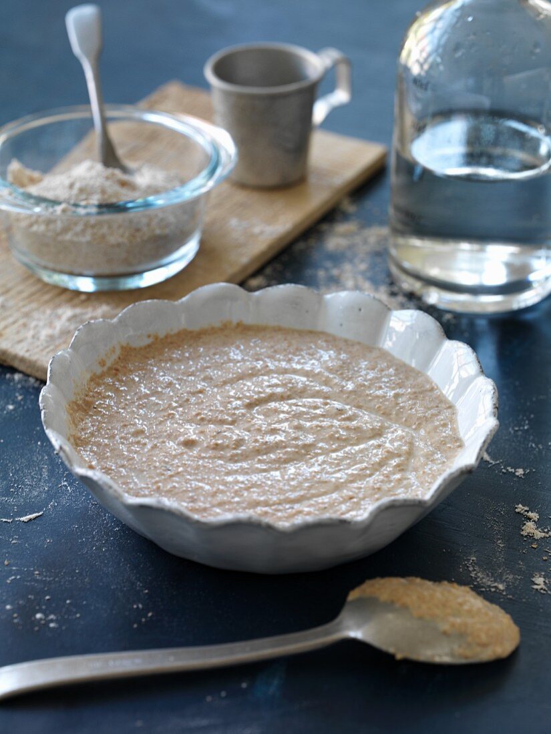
- Can you estimate how far the metal spoon in flour at column 89, row 59 is from point column 17, row 617? Roughly is fine.
- 330 millimetres
- If you stretched a string from the metal measuring cup at column 273, row 105 straight to point column 15, row 1, how long would it be? Roughly is fine.
- 361 millimetres
- What's the distance between point column 83, row 383 and point column 426, row 556? Roughly is fine.
- 164 millimetres
- Checking: how far is the metal spoon in flour at column 89, row 59 from my camera right now? Roughly is fine.
- 741 millimetres
